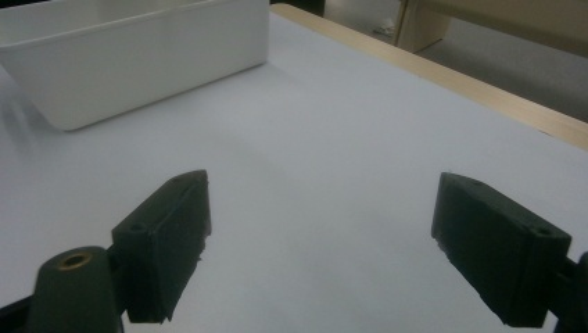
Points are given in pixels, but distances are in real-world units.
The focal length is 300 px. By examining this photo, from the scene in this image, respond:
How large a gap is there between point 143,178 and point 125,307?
222mm

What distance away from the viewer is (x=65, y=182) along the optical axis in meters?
0.260

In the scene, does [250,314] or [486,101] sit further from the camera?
[486,101]

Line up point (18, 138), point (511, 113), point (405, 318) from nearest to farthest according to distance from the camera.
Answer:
1. point (405, 318)
2. point (18, 138)
3. point (511, 113)

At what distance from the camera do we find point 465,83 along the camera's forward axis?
1.351 ft

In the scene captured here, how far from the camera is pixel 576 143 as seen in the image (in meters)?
0.325

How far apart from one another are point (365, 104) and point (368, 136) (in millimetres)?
57

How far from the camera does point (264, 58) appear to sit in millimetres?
396

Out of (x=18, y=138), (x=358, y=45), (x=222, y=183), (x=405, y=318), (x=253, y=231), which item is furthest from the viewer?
(x=358, y=45)

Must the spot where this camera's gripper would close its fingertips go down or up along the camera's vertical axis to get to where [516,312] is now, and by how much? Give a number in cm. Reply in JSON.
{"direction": "down", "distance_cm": 2.7}

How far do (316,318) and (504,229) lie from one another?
143 mm

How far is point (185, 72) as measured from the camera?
33.9 centimetres

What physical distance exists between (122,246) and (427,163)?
0.878 ft

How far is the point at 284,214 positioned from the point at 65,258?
18.4 centimetres

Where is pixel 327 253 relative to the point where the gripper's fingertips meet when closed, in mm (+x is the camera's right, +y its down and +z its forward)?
(16, 56, 103)

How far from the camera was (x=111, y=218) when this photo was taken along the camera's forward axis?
235mm

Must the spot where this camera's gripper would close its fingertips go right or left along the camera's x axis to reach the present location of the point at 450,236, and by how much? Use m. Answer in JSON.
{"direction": "right", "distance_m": 0.038}

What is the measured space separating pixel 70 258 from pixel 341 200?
0.206m

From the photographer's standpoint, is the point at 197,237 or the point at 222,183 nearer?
the point at 197,237

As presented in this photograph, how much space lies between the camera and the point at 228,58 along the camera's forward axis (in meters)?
0.363

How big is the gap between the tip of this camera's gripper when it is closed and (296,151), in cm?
17.7

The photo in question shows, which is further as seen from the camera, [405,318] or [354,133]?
[354,133]

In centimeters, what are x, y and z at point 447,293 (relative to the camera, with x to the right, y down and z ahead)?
(9.8, 8.1, 19.1)

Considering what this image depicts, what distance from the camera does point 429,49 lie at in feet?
6.539

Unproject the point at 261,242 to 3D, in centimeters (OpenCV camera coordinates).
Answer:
(-2.4, 5.6, 22.1)

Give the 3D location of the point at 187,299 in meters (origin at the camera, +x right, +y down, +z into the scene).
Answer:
(-0.068, 0.086, 0.193)

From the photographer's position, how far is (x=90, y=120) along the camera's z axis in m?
0.307
